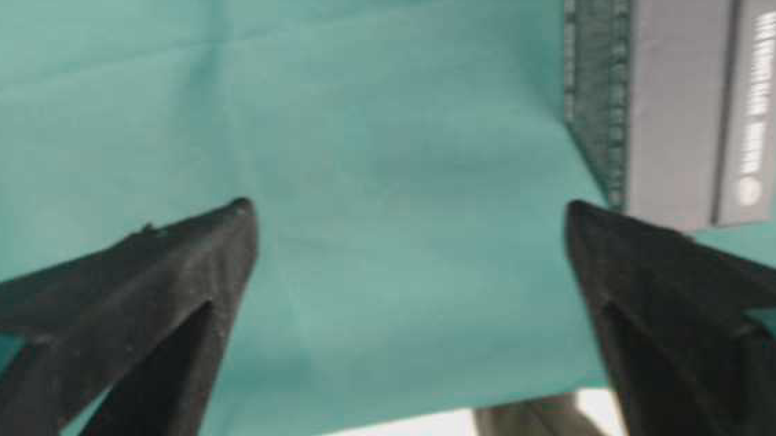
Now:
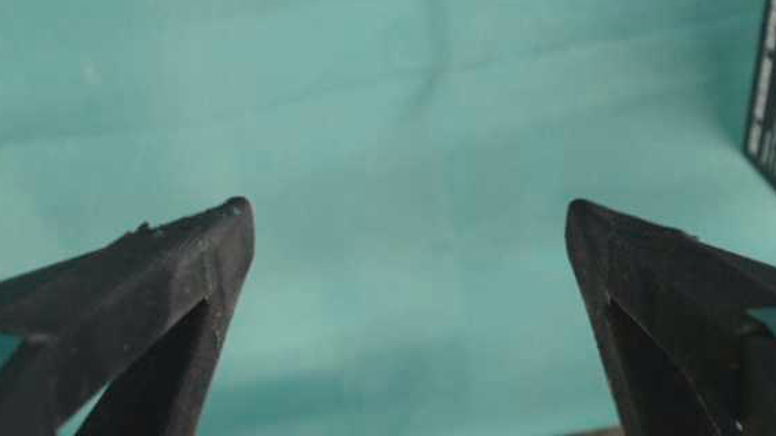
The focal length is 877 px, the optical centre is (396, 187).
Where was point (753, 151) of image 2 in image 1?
[569, 121]
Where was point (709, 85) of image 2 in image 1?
[515, 53]
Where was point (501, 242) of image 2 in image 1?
[317, 219]
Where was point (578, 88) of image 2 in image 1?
[374, 57]
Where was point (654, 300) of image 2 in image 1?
on the gripper
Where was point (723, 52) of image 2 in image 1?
[525, 17]
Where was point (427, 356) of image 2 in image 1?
[257, 338]
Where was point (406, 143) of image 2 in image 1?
[200, 117]
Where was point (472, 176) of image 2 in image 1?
[276, 151]
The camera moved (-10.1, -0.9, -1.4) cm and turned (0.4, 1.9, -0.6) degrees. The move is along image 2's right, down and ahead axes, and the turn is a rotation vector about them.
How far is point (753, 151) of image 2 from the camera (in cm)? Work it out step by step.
In image 1: (569, 121)
Lens distortion: small
Without the rotation = (569, 121) rotated by (-0.4, -1.9, 0.6) degrees = (540, 129)
Disparity in x = 540 - 753 = -213 px
Pixels from centre = 540 - 396 = 144 px
Depth = (focal length * move right - pixels from centre * move ahead) / disparity = (877 * (-10.1) - 144 * (-1.4)) / (-213) = (-8857.7 - (-201.6)) / (-213) = -8656.1 / (-213) = 40.6 cm
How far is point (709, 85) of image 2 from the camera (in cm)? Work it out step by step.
In image 1: (515, 53)
Lens distortion: small
Without the rotation = (515, 53) rotated by (-0.4, -1.9, 0.6) degrees = (487, 61)
Disparity in x = 487 - 709 = -222 px
Pixels from centre = 487 - 396 = 91 px
Depth = (focal length * move right - pixels from centre * move ahead) / disparity = (877 * (-10.1) - 91 * (-1.4)) / (-222) = (-8857.7 - (-127.4)) / (-222) = -8730.3 / (-222) = 39.3 cm
